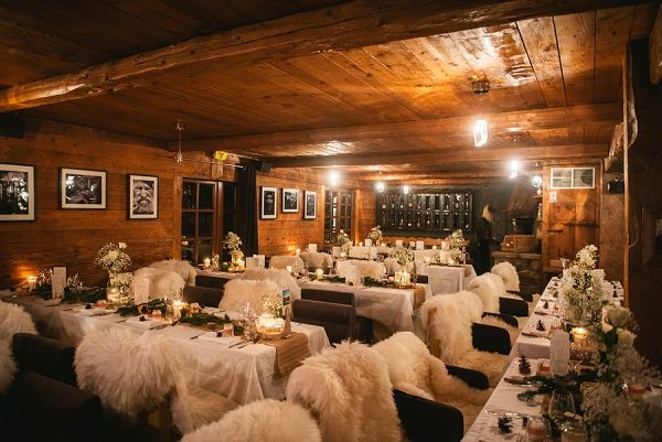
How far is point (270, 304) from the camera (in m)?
3.643
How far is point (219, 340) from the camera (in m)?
3.346
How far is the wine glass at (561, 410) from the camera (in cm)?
198.0
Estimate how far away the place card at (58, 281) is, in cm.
471.5
